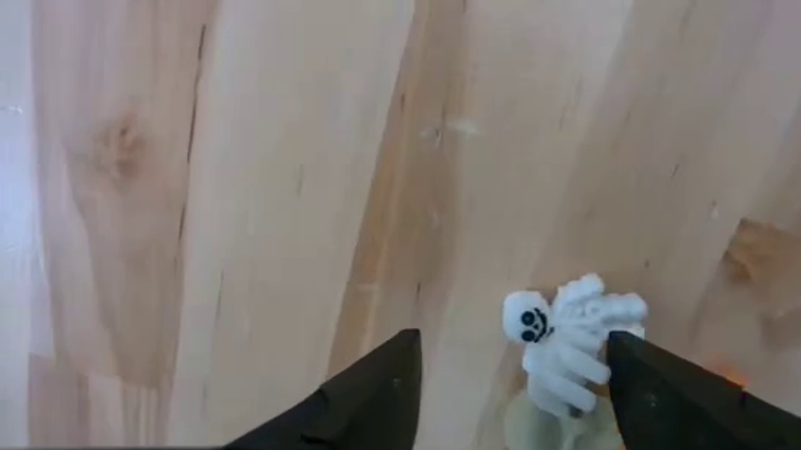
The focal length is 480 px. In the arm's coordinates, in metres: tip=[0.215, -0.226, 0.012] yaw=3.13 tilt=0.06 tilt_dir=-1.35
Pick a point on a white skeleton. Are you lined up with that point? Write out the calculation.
White skeleton: at (564, 345)
Spot straight below the gripper: (513, 333)
Offset right in the image ≈ 0.012 m
Offset up in the image ≈ -0.003 m
Image right, in the arm's axes = (cos(yaw), sin(yaw)) = (cos(3.13), sin(3.13)) = (-1.000, 0.012)
Image up, in the arm's axes = (-sin(yaw), cos(yaw)) = (-0.012, -1.000)
Move = offset right · image right + offset up · image up = 0.012 · (-1.000, 0.012) + (-0.003) · (-0.012, -1.000) = (-0.012, 0.003) m
Goal = tip + move = (0.215, -0.226) + (-0.012, 0.003) = (0.203, -0.223) m
Distance to move = √((-0.012)² + 0.003²) = 0.012 m
Lined up (within 0.02 m)? 0.012 < 0.02, so yes
